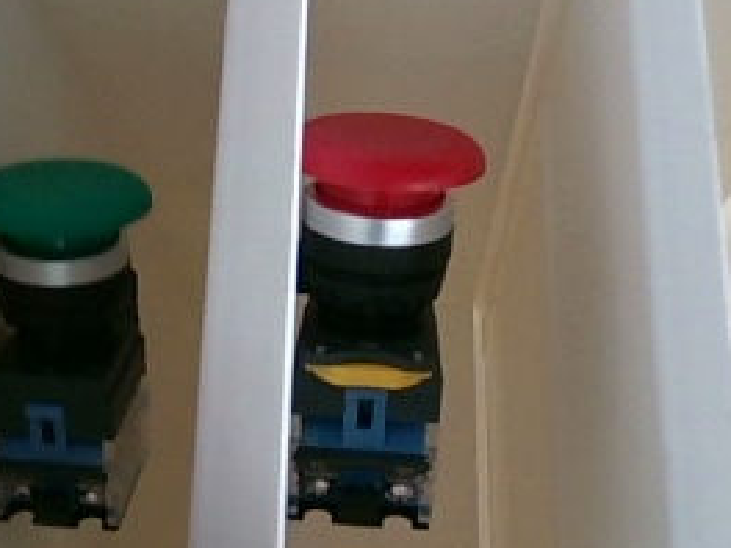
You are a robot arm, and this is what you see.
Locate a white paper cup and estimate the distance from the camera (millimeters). can't see any white paper cup
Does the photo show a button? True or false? true
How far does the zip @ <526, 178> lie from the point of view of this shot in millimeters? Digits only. not found
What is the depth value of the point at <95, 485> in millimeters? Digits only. 233
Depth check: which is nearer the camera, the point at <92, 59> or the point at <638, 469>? point at <638, 469>
